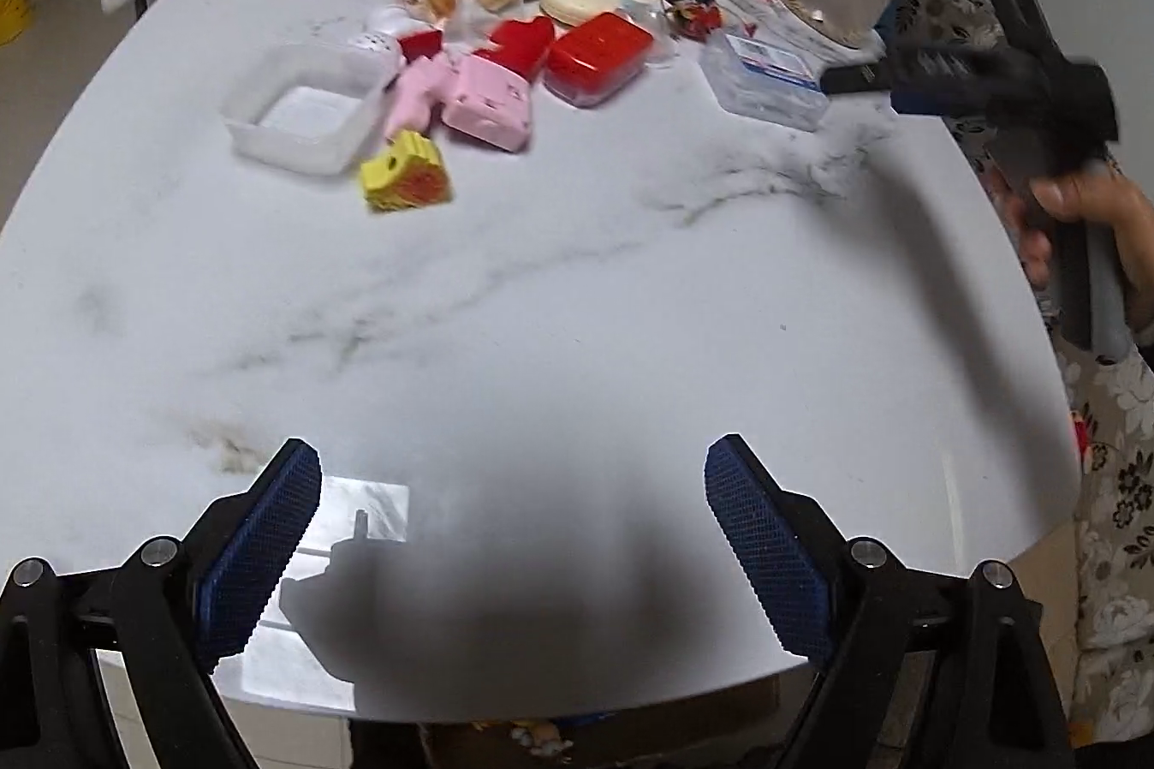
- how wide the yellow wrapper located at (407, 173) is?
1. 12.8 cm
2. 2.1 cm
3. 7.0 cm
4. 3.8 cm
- 4
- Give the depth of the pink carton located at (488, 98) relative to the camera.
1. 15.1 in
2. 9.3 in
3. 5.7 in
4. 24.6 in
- 2
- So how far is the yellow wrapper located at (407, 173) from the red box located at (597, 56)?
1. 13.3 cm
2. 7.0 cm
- 1
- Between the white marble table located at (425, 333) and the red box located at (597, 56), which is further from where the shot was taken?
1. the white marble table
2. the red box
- 2
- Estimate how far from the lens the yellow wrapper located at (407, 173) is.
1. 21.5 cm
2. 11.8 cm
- 1
